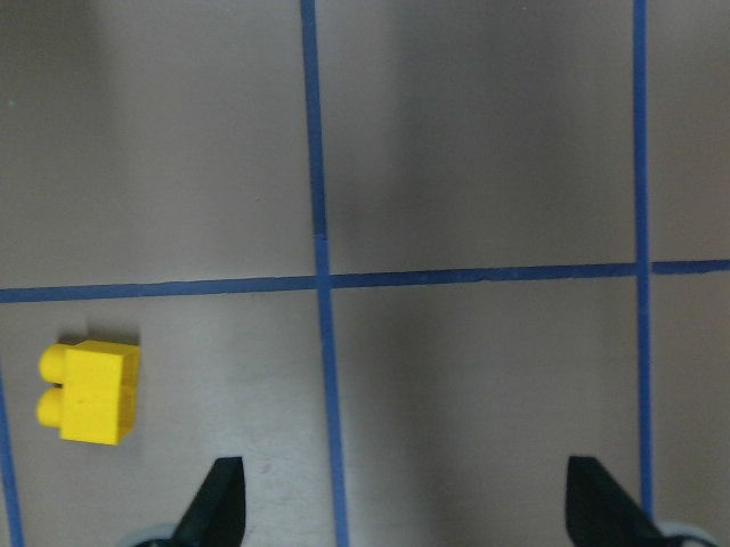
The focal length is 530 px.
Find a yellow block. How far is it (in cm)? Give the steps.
Location: (91, 391)
Endpoints: (84, 441), (91, 337)
Size in the image = √((91 - 84)² + (441 - 337)²) = 104 px
Actual size ≈ 6.9 cm
Depth = focal length · actual size / size in the image = 530 · 6.9 / 104 = 35.2 cm
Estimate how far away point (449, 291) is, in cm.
37.9
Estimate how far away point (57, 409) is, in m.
0.36
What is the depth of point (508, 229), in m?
0.38
